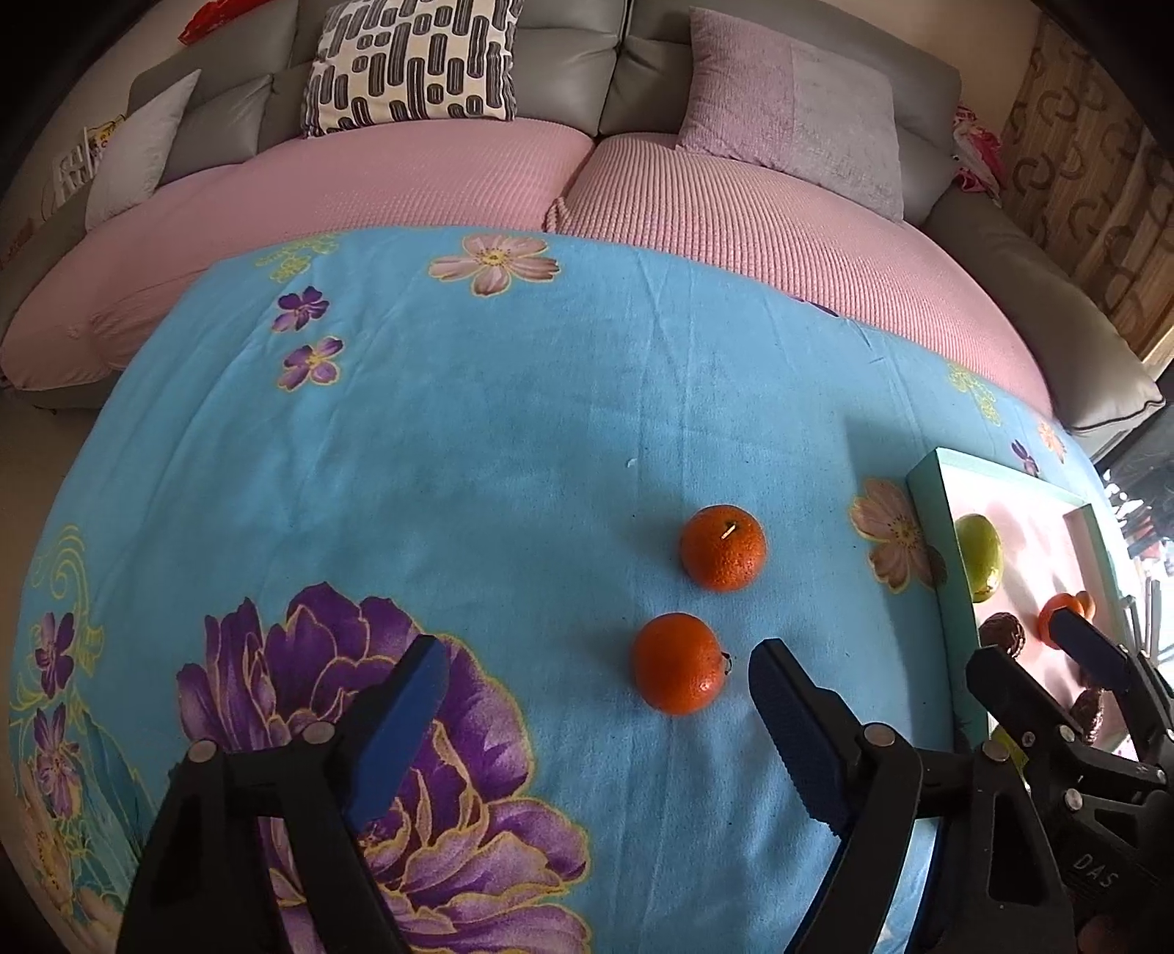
When the blue flowered cloth and the smooth round orange seen at 679,660 are compared by camera distance, the farther is the blue flowered cloth.
The width of the smooth round orange seen at 679,660 is 3.1 cm.
As the crow flies, the green fruit seen at 980,544 to the smooth round orange seen at 679,660 is 18.4 cm.
